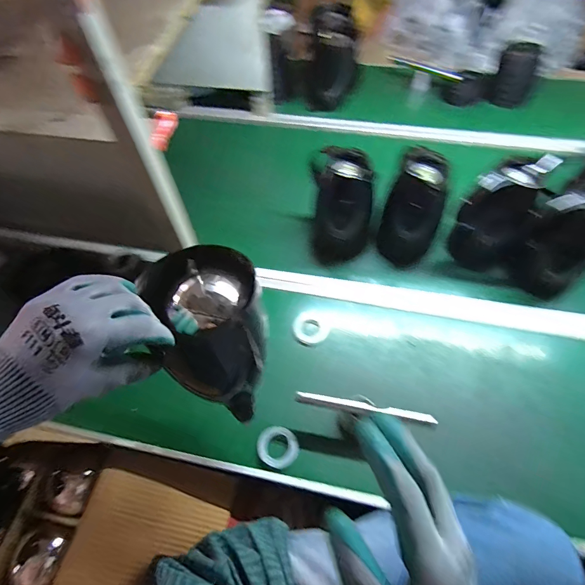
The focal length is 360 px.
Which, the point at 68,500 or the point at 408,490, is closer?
the point at 408,490

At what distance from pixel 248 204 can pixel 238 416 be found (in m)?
0.710

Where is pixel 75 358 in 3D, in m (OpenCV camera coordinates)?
(-0.154, 0.047, 0.254)

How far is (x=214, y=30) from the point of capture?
798mm

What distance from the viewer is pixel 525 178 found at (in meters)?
0.656

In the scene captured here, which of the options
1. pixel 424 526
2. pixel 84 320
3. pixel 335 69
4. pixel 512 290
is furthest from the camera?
pixel 335 69

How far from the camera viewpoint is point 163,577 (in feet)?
1.355

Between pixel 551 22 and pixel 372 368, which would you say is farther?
pixel 551 22

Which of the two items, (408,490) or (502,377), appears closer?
(408,490)

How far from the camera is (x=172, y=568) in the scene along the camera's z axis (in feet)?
1.394

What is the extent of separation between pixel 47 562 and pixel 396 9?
2.294m

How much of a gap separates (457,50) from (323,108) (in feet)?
3.243

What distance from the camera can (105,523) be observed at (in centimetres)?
55.2

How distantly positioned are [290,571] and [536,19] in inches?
80.73

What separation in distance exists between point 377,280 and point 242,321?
0.507 meters

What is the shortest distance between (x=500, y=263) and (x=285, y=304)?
1.476 feet

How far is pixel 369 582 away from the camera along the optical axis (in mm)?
217

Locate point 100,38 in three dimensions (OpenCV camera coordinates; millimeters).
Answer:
(-201, -266, 373)

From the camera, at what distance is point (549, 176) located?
641 mm

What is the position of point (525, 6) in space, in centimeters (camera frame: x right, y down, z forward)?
(97.0, -119.2, 148.4)

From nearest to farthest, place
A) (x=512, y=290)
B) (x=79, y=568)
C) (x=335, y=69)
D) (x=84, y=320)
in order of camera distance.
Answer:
(x=84, y=320), (x=79, y=568), (x=512, y=290), (x=335, y=69)

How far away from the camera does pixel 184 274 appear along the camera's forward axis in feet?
1.296

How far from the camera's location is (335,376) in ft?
2.089
